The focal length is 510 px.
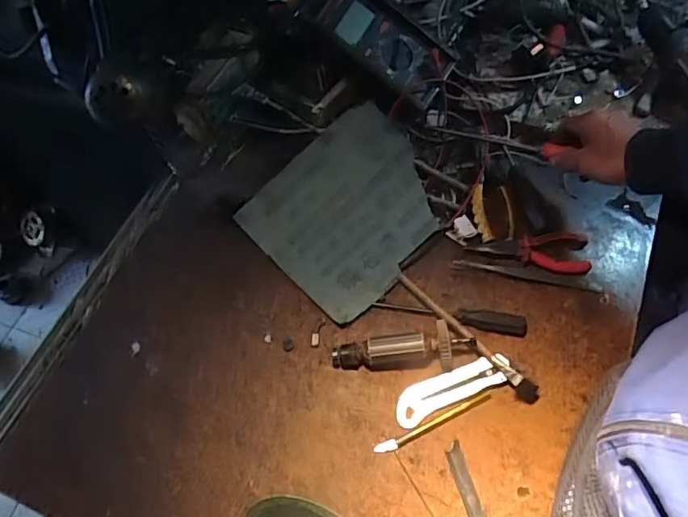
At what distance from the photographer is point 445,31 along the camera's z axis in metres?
0.727

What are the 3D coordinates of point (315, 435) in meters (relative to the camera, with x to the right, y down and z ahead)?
(-0.030, 0.184, 0.533)

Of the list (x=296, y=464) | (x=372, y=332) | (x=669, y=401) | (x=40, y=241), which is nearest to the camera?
(x=669, y=401)

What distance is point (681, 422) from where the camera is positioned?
0.854 feet

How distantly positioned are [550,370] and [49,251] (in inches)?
58.27

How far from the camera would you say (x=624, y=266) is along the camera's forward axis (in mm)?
604

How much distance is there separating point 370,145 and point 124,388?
403 millimetres

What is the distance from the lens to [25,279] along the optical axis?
1517mm

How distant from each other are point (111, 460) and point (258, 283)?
0.785ft

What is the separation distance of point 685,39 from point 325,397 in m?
0.620

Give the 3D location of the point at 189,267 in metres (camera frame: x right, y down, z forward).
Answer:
(-0.196, 0.012, 0.651)

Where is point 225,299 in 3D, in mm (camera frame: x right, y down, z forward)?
(-142, 49, 617)

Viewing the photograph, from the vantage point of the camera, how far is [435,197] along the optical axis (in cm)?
65.0

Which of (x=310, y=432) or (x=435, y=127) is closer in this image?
(x=310, y=432)

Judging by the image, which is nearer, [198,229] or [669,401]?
[669,401]

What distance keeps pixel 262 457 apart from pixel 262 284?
193 millimetres

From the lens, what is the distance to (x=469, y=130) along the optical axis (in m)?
0.687

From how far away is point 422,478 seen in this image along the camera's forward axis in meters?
0.511

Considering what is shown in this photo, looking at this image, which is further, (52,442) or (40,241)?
(40,241)

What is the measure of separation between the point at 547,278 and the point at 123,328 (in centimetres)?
49.8

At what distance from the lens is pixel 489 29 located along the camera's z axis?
0.737 m

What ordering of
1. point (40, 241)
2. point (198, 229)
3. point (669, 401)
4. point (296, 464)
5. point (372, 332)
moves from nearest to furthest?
point (669, 401) → point (296, 464) → point (372, 332) → point (198, 229) → point (40, 241)

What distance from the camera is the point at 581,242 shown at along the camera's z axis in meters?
0.617
